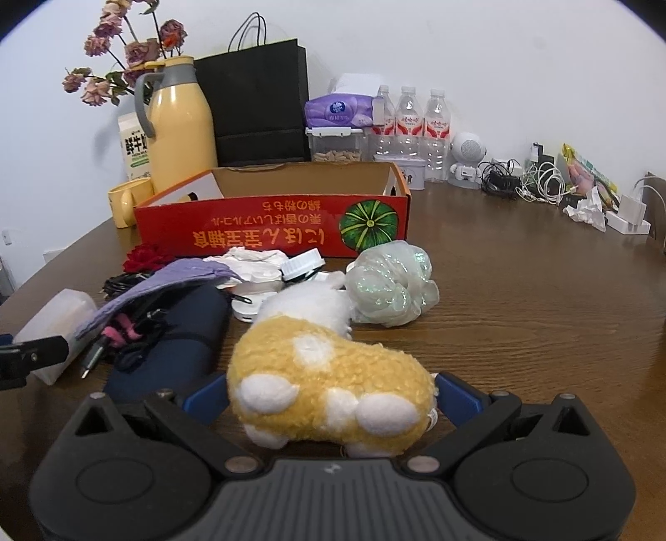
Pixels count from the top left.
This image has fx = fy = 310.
1. By how much does the camera's distance to the dark blue pouch seen at (175, 345) exceed its distance to pixel (496, 408)?
A. 2.6 inches B. 4.2 inches
B
2. If you measured straight from the red cardboard box seen at (270, 232) to the dark blue pouch seen at (175, 345) with a ruler, what would you get?
A. 10.1 inches B. 7.0 inches
B
3. camera distance: the red cardboard box seen at (270, 232) less than the purple cloth seen at (182, 274)?
A. Yes B. No
B
4. is pixel (410, 415) more distant from the lens than pixel (455, 137)
A. Yes B. No
B
